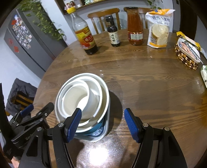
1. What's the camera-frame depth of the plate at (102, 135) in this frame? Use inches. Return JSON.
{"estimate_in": 6.5}
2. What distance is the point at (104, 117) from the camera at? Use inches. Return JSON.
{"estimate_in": 7.2}
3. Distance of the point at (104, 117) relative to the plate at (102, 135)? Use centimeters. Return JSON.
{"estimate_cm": 4.6}
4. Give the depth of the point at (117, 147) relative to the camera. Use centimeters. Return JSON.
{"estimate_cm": 15.3}
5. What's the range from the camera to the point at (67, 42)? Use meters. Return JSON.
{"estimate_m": 1.145}
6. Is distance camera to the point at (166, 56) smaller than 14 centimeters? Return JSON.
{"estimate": false}
